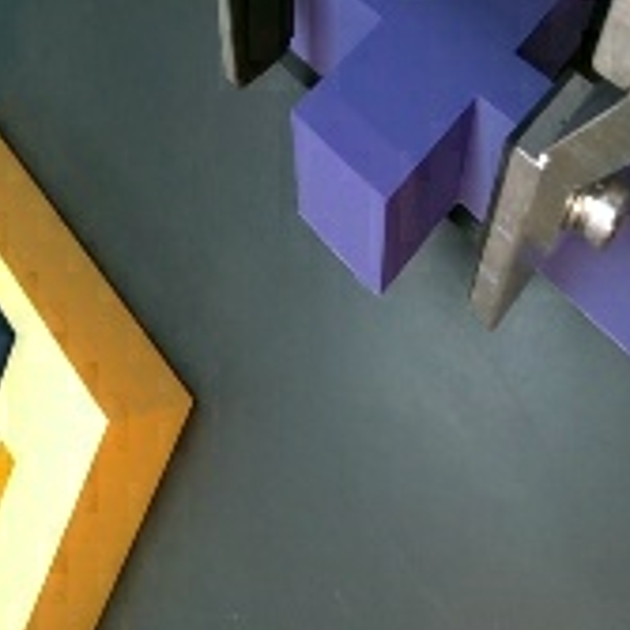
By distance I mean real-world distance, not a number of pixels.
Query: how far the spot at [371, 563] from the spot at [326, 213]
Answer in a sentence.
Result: As the crow flies, the spot at [371, 563] to the spot at [326, 213] is 0.127 metres.
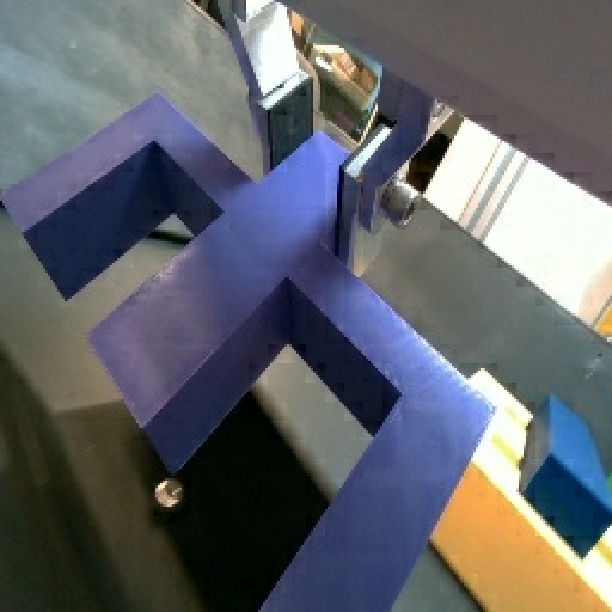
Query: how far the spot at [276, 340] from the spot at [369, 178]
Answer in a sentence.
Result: As the crow flies, the spot at [276, 340] to the spot at [369, 178] is 0.067 metres.
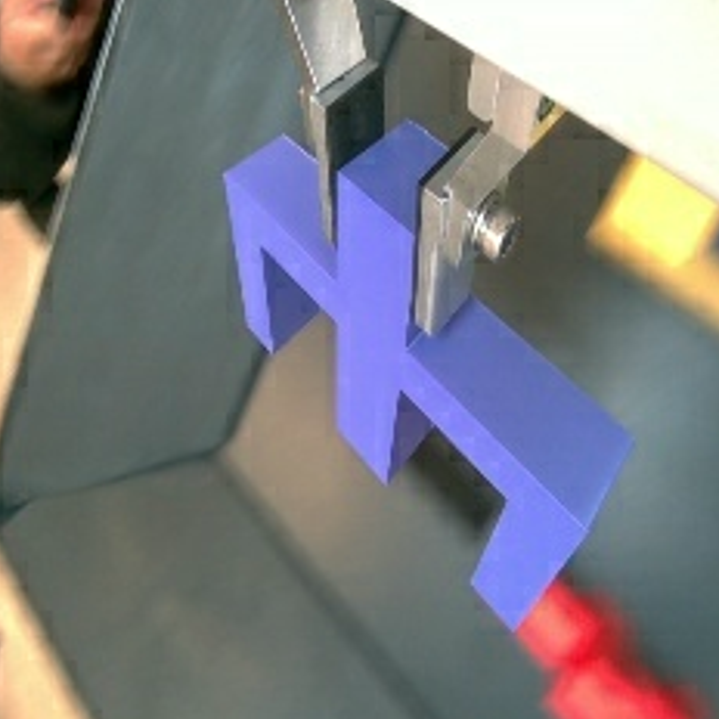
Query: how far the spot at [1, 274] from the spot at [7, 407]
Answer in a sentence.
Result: As the crow flies, the spot at [1, 274] to the spot at [7, 407] is 1.057 metres.
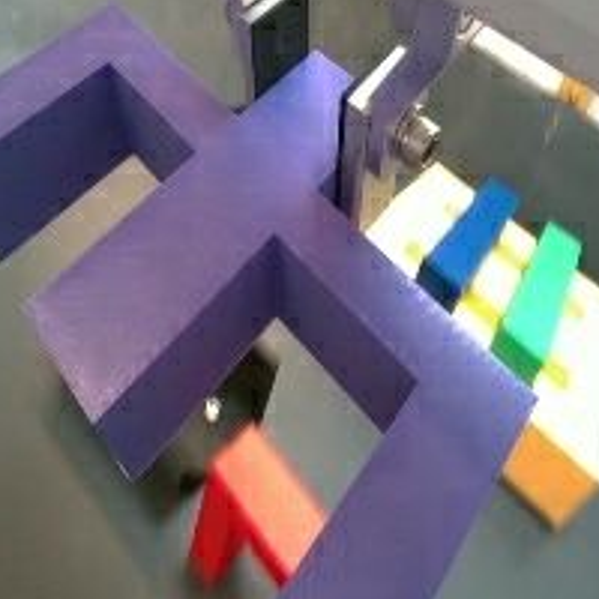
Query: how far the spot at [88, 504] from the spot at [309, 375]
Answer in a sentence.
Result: As the crow flies, the spot at [88, 504] to the spot at [309, 375] is 0.177 metres.
